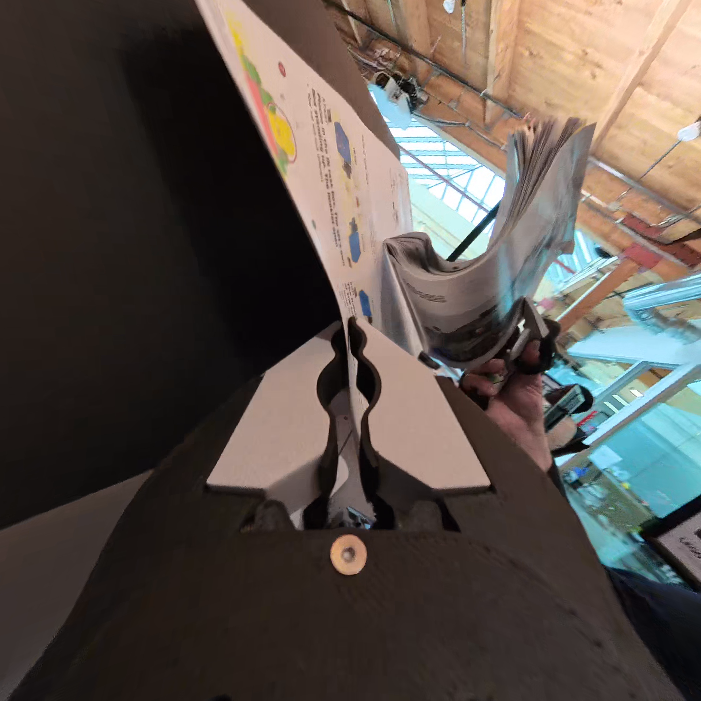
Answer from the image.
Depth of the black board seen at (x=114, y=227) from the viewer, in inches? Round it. 4 in, roughly.
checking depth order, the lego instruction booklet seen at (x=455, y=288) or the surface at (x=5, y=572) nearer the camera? The surface at (x=5, y=572) is in front.
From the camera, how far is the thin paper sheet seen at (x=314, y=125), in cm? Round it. Roughly 15 cm.
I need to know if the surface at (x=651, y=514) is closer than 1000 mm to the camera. nope
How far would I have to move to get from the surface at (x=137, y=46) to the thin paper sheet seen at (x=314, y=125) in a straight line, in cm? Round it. Around 7 cm, point to point.
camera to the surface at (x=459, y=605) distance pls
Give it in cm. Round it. It's 4 cm away.
